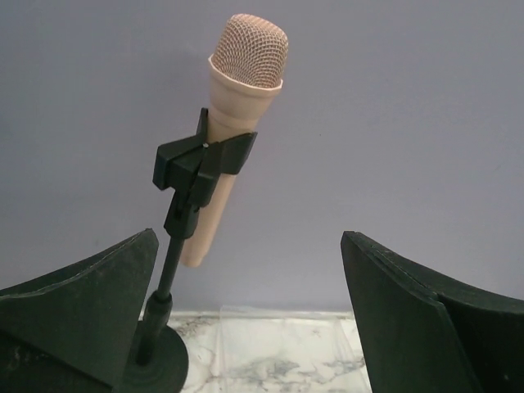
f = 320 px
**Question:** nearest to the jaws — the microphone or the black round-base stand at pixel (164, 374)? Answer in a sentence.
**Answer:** Comparing the microphone with the black round-base stand at pixel (164, 374), the fingertips are nearer to the microphone.

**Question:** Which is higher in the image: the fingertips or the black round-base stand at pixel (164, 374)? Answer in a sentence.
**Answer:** In the image, the fingertips appear higher than the black round-base stand at pixel (164, 374).

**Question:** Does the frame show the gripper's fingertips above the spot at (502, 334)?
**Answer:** Yes.

